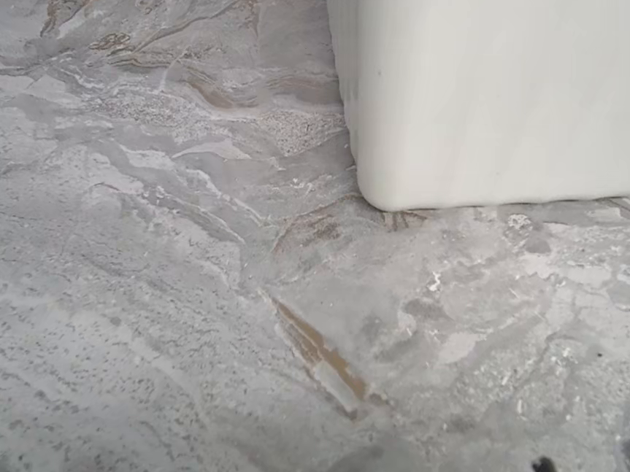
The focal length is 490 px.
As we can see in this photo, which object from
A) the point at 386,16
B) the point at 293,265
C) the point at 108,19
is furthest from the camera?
the point at 108,19

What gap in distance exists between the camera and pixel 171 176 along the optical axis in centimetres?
23.3

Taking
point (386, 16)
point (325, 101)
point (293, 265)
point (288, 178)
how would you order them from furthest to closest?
point (325, 101) > point (288, 178) > point (293, 265) > point (386, 16)

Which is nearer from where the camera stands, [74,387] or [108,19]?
[74,387]

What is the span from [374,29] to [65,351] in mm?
149

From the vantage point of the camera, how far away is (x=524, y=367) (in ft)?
0.560

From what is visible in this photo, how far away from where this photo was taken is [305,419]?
0.162 metres

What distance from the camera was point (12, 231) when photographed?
214 mm

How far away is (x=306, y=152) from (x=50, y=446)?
0.156m

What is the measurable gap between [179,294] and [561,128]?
0.501 feet

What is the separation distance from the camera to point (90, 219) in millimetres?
217

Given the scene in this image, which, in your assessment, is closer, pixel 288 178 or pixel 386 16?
pixel 386 16

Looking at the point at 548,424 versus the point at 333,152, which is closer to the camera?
the point at 548,424

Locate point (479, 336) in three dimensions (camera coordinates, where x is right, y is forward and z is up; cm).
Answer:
(5.9, 17.8, -3.4)

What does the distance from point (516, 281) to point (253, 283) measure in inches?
4.04

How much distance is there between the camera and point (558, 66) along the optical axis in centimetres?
15.4

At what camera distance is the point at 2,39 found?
31.9 centimetres

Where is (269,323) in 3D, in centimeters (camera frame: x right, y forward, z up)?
(-1.7, 18.4, -3.0)

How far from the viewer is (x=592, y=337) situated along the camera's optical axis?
0.580ft

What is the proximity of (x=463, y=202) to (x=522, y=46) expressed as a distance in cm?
7.1

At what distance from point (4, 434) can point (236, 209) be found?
4.56 inches

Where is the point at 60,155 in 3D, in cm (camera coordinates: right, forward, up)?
(-12.9, 24.4, 3.8)

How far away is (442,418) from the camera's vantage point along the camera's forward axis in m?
0.161
